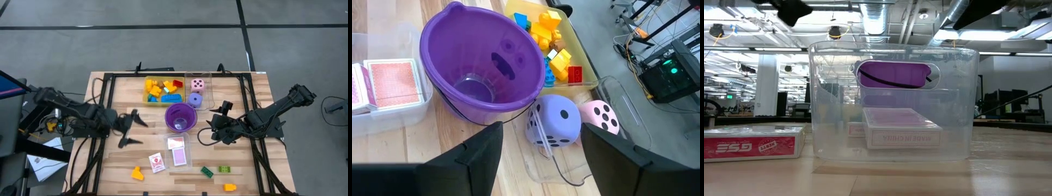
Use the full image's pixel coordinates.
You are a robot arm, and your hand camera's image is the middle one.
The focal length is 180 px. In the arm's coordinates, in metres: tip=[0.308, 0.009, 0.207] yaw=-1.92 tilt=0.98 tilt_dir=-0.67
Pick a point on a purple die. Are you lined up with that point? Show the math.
Purple die: pixel (553, 122)
Where the gripper would land, going straight down: (473, 176)
Offset right in the picture ~ 0.104 m
Offset up in the picture ~ 0.078 m
Picture right, in the arm's axes = (cos(yaw), sin(yaw)) = (cos(-1.92), sin(-1.92)) = (-0.342, -0.940)
Picture up, in the arm's axes = (-sin(yaw), cos(yaw)) = (0.940, -0.342)
Move = offset right * picture right + offset up * picture up = 0.104 * (-0.342, -0.940) + 0.078 * (0.940, -0.342) = (0.038, -0.124) m
New position = tip + move = (0.308, 0.009) + (0.038, -0.124) = (0.346, -0.115) m
Distance to move = sqrt(0.038**2 + (-0.124)**2) = 0.130 m
Lined up (within 0.02 m)? 0.130 >= 0.02, so no
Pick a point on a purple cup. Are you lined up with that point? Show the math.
Purple cup: pixel (482, 60)
Where the gripper would land, going straight down: (473, 176)
Offset right in the picture ~ -0.023 m (measured in the arm's xy plane; from this camera angle, the point appears right of the landing spot)
Offset up in the picture ~ 0.197 m
Picture right, in the arm's axes = (cos(yaw), sin(yaw)) = (cos(-1.92), sin(-1.92)) = (-0.342, -0.940)
Picture up, in the arm's axes = (-sin(yaw), cos(yaw)) = (0.940, -0.342)
Move = offset right * picture right + offset up * picture up = -0.023 * (-0.342, -0.940) + 0.197 * (0.940, -0.342) = (0.193, -0.046) m
New position = tip + move = (0.308, 0.009) + (0.193, -0.046) = (0.501, -0.037) m
Distance to move = sqrt(0.193**2 + (-0.046)**2) = 0.198 m
Lined up (within 0.02 m)? 0.198 >= 0.02, so no
